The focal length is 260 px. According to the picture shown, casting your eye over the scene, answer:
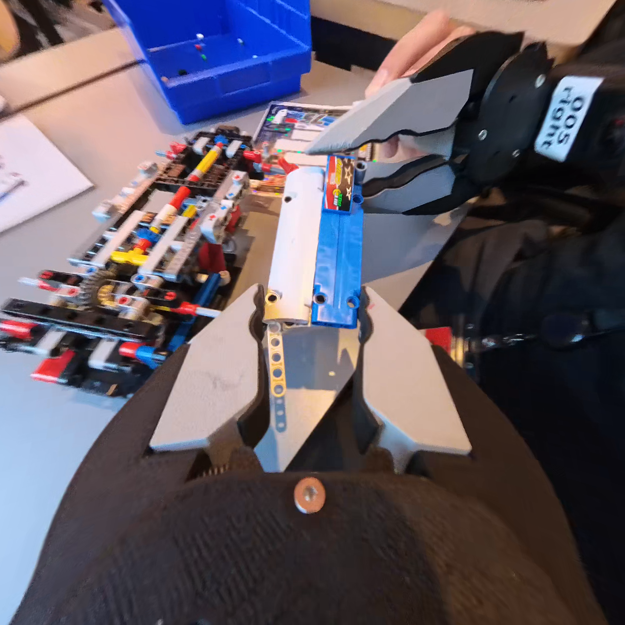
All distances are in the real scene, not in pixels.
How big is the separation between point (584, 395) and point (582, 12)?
18.92 inches

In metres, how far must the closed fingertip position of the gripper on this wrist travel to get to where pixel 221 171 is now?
0.143

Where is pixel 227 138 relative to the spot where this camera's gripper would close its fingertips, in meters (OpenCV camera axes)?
(-0.081, -0.150, 0.096)

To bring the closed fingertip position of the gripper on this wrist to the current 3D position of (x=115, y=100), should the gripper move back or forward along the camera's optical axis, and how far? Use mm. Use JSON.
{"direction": "forward", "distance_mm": 236}

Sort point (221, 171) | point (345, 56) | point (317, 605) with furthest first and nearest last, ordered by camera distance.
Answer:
point (345, 56)
point (221, 171)
point (317, 605)

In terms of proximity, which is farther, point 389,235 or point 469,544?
point 389,235

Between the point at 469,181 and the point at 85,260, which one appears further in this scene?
the point at 469,181

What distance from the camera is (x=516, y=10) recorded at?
1.098 feet

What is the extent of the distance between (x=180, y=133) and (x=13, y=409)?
34.9 cm

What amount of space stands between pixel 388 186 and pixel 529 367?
0.633 ft

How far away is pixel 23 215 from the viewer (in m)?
0.274

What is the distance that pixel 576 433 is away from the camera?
18.3 cm

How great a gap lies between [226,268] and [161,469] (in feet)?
0.685

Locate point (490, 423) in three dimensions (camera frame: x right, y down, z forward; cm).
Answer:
(4.5, 2.8, 6.7)

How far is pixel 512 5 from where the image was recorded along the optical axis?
34.4cm

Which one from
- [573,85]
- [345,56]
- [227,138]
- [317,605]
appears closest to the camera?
[317,605]

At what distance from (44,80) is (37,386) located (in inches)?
20.89

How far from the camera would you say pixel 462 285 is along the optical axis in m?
0.313

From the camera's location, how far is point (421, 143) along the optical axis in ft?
0.629

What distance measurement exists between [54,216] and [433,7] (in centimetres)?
52.2

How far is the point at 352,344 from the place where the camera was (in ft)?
0.690

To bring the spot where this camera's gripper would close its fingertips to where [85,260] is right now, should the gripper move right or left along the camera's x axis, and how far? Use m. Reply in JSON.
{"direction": "left", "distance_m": 0.143}

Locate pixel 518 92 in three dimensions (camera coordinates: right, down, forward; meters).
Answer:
(0.125, -0.133, 0.159)

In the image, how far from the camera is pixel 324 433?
18.6 centimetres

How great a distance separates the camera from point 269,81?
360mm

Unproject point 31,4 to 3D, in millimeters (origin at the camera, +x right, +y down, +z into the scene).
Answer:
(-1348, -1476, 1257)

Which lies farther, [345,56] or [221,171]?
[345,56]
